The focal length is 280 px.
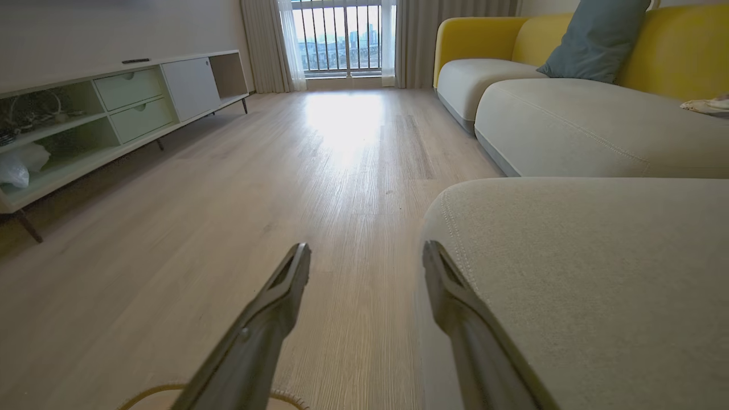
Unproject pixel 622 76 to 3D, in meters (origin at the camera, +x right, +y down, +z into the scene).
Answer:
(1.102, -0.544, 1.153)

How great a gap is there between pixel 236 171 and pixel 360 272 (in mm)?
931

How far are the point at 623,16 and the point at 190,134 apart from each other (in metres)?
2.465

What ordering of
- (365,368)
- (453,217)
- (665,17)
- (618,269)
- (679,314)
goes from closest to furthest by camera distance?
(679,314) → (618,269) → (453,217) → (365,368) → (665,17)

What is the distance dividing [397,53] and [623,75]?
7.768ft

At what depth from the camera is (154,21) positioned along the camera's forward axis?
1811mm

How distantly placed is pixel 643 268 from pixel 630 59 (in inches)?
54.29

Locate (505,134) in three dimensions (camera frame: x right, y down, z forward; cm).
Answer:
(56.4, -27.9, 111.1)

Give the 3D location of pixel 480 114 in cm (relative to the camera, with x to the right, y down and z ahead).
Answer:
(58.5, -45.0, 139.9)

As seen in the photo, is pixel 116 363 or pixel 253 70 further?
pixel 253 70

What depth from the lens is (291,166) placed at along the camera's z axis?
1394mm

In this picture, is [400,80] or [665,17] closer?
[665,17]

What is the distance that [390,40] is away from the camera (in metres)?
3.146

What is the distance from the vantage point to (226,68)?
204.6 centimetres

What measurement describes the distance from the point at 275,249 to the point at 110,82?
43.30 inches

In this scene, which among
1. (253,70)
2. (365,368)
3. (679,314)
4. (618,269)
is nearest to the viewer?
(679,314)

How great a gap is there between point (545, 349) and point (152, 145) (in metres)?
2.251

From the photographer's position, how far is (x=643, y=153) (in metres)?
0.558

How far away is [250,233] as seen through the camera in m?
0.931

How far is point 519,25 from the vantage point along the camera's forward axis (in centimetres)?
215.8

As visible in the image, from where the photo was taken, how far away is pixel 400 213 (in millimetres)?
995

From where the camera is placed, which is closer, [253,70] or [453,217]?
[453,217]

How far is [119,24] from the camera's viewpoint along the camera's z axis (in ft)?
5.124
